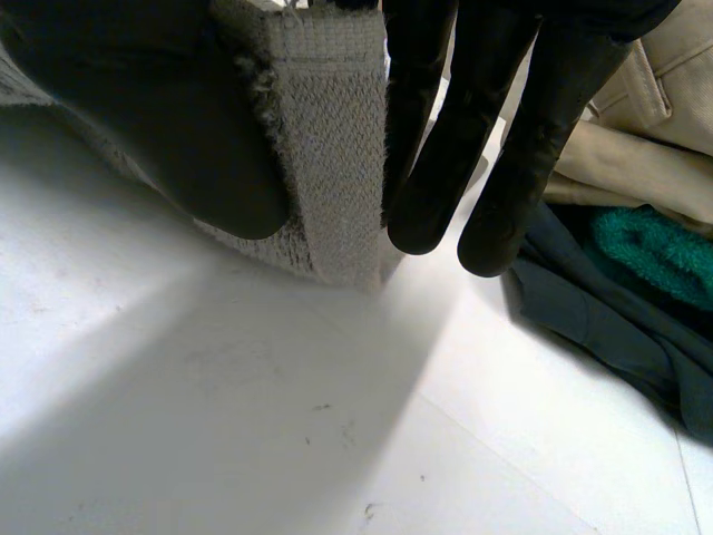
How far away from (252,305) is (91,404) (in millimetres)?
61

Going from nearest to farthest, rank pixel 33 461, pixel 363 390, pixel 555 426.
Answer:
pixel 33 461
pixel 363 390
pixel 555 426

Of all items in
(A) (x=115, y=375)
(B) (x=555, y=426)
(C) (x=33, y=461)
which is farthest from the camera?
(B) (x=555, y=426)

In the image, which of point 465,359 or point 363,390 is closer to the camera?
point 363,390

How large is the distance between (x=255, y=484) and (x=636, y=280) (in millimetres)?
217

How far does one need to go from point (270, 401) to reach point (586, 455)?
0.143 m

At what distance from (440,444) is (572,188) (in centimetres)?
15.7

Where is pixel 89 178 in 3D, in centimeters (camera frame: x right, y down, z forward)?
(-10.2, -3.3, 16.9)

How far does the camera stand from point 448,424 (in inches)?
6.49

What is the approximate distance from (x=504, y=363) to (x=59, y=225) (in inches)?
7.49

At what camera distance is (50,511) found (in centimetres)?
9.5

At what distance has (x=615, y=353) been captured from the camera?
22.3 cm

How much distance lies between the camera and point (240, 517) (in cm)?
11.1

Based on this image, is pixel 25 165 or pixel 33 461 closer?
pixel 33 461

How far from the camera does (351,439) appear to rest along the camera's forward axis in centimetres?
14.2

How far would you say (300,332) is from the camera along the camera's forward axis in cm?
16.3

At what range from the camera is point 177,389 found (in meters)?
0.127

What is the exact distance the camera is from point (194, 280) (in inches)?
6.22

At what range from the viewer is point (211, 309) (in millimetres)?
152

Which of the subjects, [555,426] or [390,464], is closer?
[390,464]

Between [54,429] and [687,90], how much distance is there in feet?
0.835

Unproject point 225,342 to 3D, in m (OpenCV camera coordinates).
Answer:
(-0.042, 0.026, 0.146)

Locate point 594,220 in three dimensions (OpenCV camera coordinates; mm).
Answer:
(130, -24, 234)
